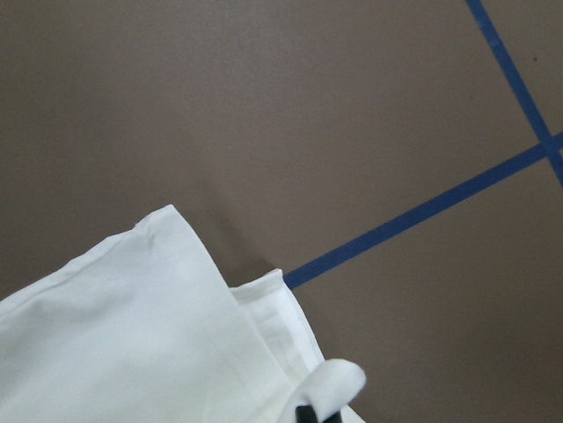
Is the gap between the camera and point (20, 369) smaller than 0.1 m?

no

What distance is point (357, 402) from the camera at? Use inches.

9.4

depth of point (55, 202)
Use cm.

23.3

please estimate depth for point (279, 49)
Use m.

0.257

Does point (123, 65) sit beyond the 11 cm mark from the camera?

yes

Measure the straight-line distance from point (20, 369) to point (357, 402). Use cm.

18.9

